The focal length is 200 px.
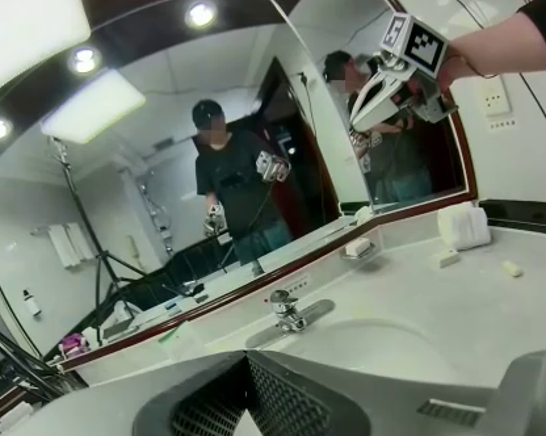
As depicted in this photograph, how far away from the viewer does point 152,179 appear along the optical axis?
224.6 cm

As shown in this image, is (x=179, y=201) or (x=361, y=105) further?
(x=179, y=201)

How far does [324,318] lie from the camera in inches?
18.93

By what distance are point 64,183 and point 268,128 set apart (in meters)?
2.123

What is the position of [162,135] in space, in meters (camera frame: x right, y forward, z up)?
(-1.135, 1.859, 0.908)

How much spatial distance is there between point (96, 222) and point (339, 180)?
2.156 metres

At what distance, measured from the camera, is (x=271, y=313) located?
0.572 m

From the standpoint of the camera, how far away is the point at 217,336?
0.521 m

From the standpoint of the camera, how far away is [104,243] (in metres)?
1.516

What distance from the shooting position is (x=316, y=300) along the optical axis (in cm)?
57.1

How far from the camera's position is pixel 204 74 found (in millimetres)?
1309

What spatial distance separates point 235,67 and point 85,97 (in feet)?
3.962

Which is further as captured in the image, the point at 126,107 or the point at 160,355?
the point at 126,107

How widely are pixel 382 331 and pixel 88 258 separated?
207.6 centimetres

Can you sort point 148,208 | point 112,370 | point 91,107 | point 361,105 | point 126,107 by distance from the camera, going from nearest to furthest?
point 361,105
point 112,370
point 91,107
point 126,107
point 148,208

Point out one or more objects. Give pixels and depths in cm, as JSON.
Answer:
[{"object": "faucet", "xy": [288, 309], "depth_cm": 45.6}]

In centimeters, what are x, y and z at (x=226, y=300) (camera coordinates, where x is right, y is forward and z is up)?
(-13.3, 52.9, -23.8)

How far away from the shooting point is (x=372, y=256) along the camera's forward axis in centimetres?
68.4
